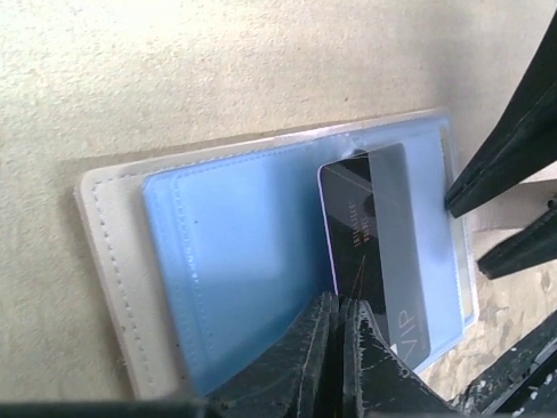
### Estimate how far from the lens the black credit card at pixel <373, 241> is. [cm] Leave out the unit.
16.3

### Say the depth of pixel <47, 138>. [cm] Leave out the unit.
12.5

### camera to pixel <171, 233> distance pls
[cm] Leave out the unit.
13.1

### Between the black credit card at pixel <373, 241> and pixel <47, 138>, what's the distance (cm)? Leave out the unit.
9.7

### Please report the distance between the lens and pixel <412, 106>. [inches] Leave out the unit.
8.0

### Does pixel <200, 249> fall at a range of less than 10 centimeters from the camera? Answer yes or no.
No.

